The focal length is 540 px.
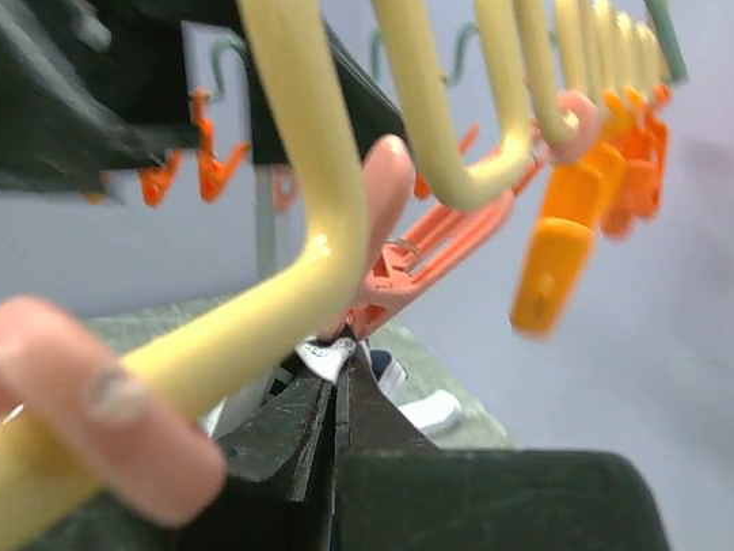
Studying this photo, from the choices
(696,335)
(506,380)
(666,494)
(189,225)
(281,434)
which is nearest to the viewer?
(281,434)

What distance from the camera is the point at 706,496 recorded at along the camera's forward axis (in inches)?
14.33

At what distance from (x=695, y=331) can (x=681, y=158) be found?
0.387ft

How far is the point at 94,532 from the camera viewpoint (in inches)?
1.19

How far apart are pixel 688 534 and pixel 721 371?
12.7cm

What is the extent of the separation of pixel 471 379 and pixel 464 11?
38.1 centimetres

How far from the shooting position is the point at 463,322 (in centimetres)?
60.1

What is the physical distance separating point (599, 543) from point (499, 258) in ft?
1.723

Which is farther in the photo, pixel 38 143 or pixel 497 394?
pixel 497 394

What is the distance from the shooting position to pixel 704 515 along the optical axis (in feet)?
1.201

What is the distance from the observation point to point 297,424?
0.087 m

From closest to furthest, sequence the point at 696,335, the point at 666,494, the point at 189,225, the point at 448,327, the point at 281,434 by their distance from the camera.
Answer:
1. the point at 281,434
2. the point at 696,335
3. the point at 666,494
4. the point at 448,327
5. the point at 189,225

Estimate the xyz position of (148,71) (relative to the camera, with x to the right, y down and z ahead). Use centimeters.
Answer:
(-7.7, -7.2, 18.8)

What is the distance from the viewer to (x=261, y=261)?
0.383m

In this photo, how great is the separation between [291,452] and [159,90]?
163 millimetres

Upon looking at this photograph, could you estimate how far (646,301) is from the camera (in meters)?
0.394

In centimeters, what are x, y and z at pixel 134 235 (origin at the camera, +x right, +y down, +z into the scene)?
(-30.1, -5.2, 68.6)

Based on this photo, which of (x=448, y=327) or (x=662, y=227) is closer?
(x=662, y=227)

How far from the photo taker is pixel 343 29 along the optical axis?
27.70 inches

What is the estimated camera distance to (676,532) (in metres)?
0.386

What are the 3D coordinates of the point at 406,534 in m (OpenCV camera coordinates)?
(0.002, 0.015, 0.030)

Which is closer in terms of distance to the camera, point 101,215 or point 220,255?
point 101,215

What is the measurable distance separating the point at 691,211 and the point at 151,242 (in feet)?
1.990
